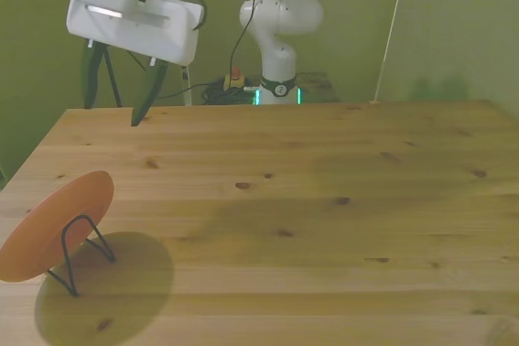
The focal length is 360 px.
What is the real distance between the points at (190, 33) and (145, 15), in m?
0.067
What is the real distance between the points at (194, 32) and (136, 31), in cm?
7.7
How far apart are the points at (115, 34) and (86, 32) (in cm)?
5.1
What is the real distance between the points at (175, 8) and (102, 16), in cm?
11.5
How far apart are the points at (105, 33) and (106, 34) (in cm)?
0.2
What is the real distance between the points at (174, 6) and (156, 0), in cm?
2.8
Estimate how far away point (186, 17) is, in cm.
44.3
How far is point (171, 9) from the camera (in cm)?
44.8
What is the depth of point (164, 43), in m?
0.455
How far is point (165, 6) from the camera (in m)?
0.451
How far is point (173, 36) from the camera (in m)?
0.450
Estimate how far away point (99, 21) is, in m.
0.491
